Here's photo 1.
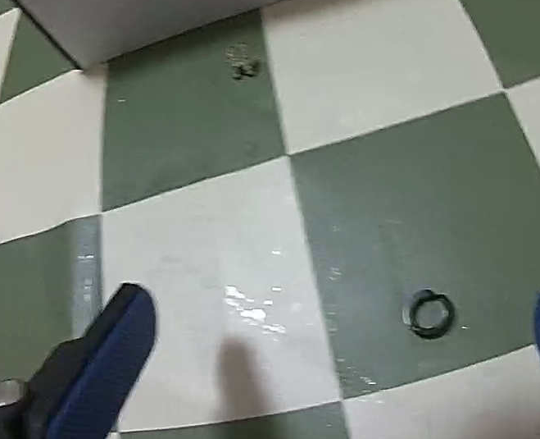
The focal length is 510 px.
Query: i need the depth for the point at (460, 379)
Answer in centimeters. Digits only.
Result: 12.7
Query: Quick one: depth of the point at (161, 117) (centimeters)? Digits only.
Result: 19.3
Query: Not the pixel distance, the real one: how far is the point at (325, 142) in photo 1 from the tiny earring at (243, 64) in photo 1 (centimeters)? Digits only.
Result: 5.1
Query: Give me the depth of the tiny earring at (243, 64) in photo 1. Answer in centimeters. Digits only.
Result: 18.9
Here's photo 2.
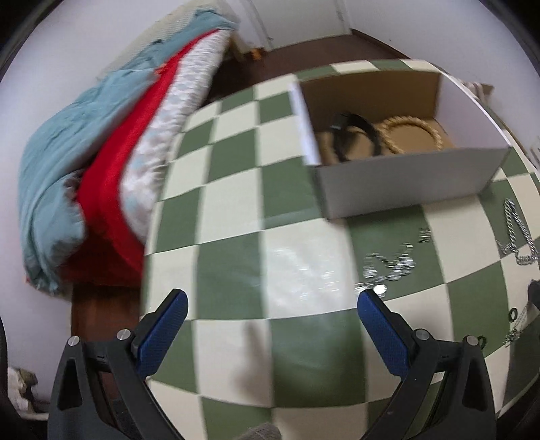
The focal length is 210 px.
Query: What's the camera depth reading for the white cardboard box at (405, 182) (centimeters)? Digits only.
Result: 12.6
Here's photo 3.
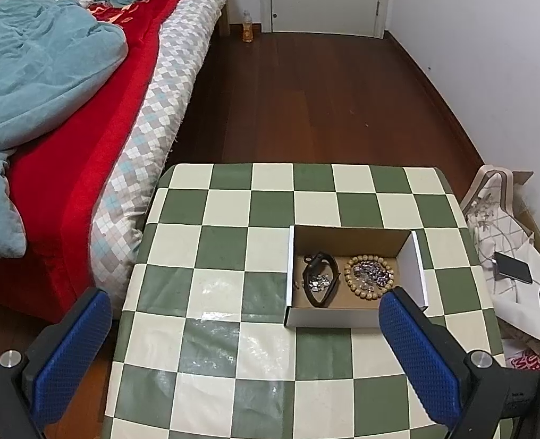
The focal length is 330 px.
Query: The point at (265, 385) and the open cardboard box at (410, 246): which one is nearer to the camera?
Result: point at (265, 385)
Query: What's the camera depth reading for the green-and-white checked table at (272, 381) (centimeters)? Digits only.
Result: 38.3
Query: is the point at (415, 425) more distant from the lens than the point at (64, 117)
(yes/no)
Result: no
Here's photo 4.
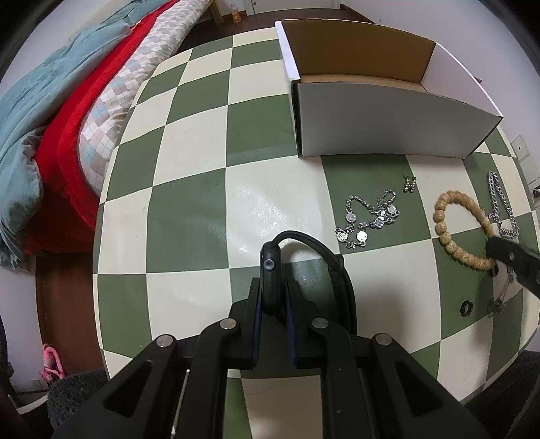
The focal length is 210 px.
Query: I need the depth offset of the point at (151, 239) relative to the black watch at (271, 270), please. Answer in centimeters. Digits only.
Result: 5.5
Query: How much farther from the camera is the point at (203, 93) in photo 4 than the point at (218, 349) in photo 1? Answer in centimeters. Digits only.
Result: 4.2
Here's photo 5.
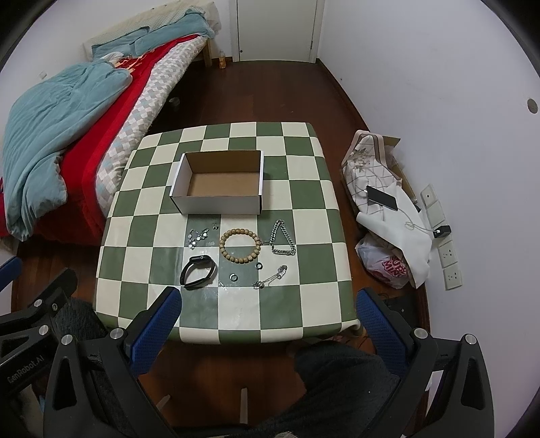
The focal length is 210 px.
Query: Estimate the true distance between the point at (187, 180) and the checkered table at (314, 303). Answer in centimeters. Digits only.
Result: 38.4
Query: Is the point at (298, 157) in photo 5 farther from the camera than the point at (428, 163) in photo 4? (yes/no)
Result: yes
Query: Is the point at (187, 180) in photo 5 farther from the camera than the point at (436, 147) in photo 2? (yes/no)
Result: yes
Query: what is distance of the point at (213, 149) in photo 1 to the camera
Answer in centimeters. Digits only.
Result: 17.9
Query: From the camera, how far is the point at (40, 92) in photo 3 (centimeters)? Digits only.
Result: 57.5
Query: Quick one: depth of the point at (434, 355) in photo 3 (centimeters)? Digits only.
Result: 7.4
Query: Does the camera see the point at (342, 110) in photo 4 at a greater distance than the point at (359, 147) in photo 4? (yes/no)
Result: no
